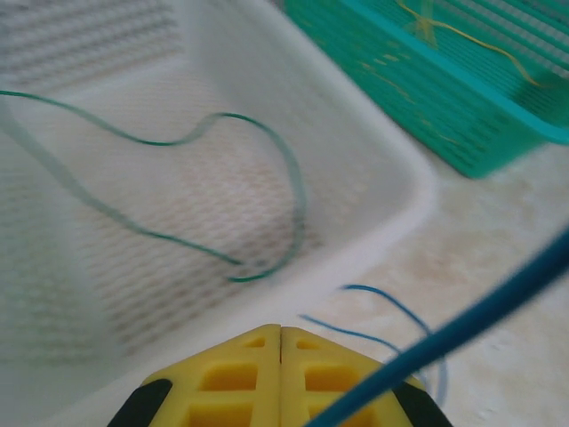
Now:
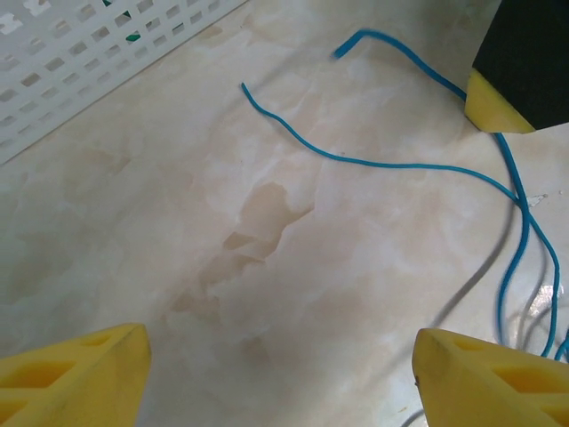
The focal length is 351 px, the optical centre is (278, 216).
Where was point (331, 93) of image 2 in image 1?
[347, 317]
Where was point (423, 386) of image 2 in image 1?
on the gripper
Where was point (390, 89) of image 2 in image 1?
[386, 318]
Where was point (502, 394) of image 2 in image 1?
on the gripper
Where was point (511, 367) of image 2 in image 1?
on the gripper
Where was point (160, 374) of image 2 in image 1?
out of view
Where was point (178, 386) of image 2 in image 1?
out of view
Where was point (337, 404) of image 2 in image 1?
out of view
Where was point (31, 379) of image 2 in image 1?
on the gripper
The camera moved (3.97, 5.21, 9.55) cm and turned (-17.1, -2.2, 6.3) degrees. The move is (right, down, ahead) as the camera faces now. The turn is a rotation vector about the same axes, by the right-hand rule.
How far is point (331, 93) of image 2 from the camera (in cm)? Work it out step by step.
Match in image 1: (347, 317)
Lens distortion: small
Corrected for the turn = (347, 317) rotated by (17.1, 2.2, -6.3) degrees = (363, 202)
Disparity in y = 202 - 93 = 109 px
Pixels from centre = 202 - 216 = -14 px
Depth = (focal length × move down - pixels from centre × move ahead) / disparity = (351 × 5.21 - (-14) × 9.55) / 109 = (1828.71 - (-133.7)) / 109 = 1962.41 / 109 = 18.0 cm
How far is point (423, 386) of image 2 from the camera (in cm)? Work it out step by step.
Match in image 1: it moves with the camera, so can't triangulate
Depth ≈ 8.9 cm
